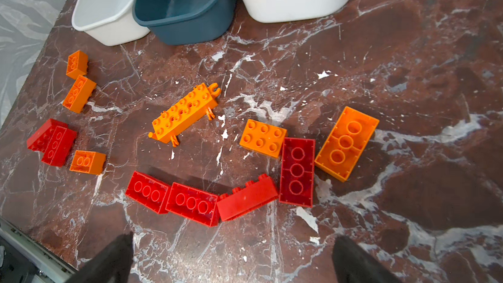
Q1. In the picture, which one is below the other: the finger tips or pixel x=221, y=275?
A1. Pixel x=221, y=275.

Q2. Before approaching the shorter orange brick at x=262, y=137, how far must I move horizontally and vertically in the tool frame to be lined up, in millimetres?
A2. Right 40 mm, down 29 mm.

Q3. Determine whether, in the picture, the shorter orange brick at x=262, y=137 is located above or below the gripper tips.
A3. Above.

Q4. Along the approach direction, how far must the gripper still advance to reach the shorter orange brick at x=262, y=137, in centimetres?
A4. 14.4 cm.

